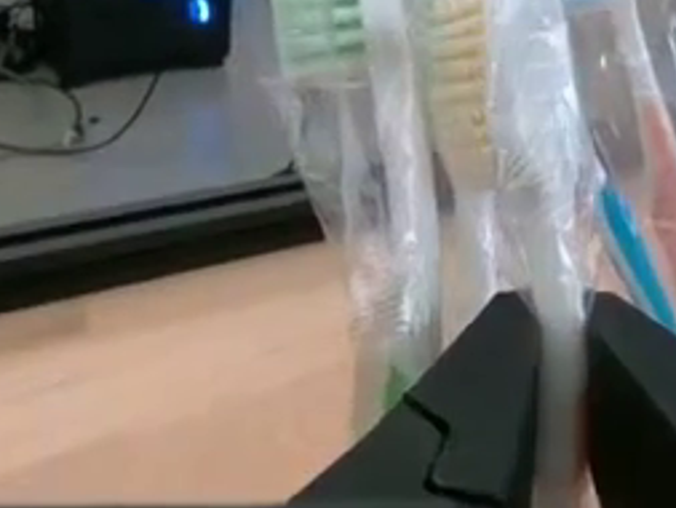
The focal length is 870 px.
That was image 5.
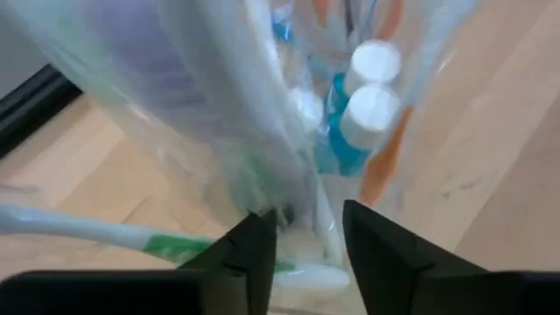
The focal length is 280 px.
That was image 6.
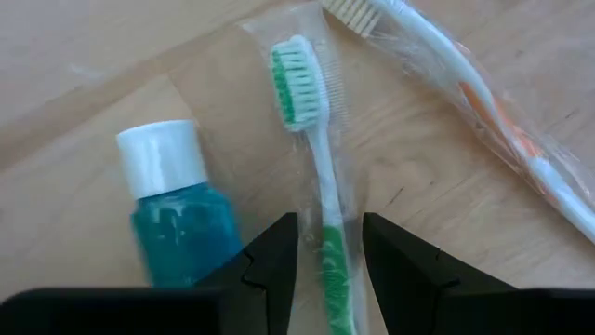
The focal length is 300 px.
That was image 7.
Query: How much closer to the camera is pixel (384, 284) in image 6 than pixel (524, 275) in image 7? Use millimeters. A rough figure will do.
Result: 47 mm.
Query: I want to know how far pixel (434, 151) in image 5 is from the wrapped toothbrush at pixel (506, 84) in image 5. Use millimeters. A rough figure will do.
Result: 15 mm.
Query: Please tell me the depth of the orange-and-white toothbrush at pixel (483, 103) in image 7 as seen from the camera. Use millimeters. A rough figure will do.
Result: 108 mm.
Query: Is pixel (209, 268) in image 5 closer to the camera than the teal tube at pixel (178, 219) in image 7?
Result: No.
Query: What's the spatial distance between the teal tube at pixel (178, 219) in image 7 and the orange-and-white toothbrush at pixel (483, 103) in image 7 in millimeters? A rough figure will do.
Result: 110 mm.
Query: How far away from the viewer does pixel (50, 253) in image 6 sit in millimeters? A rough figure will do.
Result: 197 mm.
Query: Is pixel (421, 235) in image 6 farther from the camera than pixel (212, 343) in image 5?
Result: No.
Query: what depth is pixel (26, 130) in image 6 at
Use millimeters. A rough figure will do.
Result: 226 mm.
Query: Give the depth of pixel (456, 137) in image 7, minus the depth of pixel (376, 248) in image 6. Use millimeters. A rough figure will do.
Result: 37 mm.
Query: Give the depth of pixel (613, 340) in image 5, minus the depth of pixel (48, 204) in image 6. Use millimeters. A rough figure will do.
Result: -120 mm.
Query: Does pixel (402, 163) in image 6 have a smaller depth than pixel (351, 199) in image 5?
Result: No.
